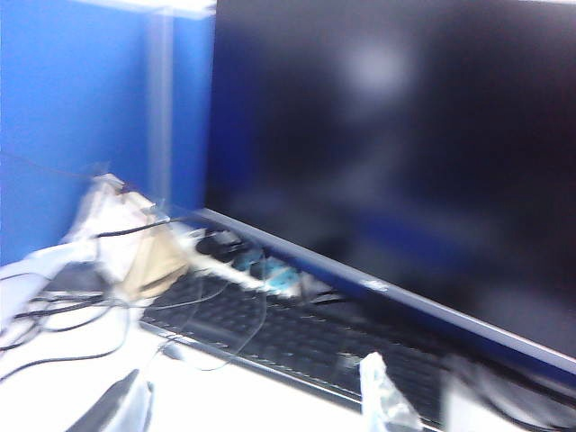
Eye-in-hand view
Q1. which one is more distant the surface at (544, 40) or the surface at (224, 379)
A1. the surface at (224, 379)

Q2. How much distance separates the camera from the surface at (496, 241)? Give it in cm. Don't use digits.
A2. forty-four centimetres

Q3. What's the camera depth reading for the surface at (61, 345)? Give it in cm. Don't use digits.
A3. fifty-five centimetres

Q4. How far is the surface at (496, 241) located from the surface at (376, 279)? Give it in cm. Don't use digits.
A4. fifteen centimetres

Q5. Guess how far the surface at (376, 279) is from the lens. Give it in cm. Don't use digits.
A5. fifty-three centimetres

